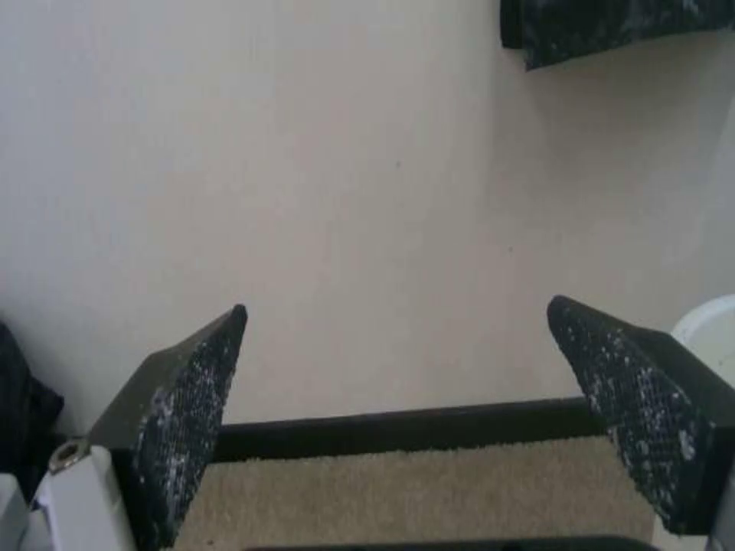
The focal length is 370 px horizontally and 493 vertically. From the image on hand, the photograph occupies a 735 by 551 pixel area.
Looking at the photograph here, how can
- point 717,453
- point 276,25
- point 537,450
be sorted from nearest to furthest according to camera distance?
point 717,453 < point 276,25 < point 537,450

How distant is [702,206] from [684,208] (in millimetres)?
19

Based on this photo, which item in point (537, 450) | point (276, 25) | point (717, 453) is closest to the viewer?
point (717, 453)

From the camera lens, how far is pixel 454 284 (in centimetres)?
48.7

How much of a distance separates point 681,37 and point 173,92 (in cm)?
53.6

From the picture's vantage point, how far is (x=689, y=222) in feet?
1.468

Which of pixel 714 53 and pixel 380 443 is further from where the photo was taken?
pixel 380 443

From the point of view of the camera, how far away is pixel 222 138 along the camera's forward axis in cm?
42.3

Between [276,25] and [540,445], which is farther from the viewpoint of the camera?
[540,445]

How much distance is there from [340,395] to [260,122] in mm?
308

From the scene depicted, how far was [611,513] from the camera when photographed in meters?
0.476

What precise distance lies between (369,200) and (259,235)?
0.142m

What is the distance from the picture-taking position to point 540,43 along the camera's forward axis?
367 mm

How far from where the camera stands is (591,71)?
39.3cm

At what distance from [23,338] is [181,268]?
0.860ft

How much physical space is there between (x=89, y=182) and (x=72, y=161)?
24mm

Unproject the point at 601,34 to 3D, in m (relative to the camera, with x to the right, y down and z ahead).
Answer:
(0.227, -0.177, 0.358)

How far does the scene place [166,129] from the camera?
0.420m

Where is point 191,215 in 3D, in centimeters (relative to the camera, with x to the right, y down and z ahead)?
(-21.5, -5.8, 45.8)

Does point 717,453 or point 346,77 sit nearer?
point 717,453

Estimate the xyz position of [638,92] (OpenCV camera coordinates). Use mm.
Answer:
(294, -150, 399)

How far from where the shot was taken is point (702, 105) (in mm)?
402

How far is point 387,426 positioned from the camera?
568 millimetres
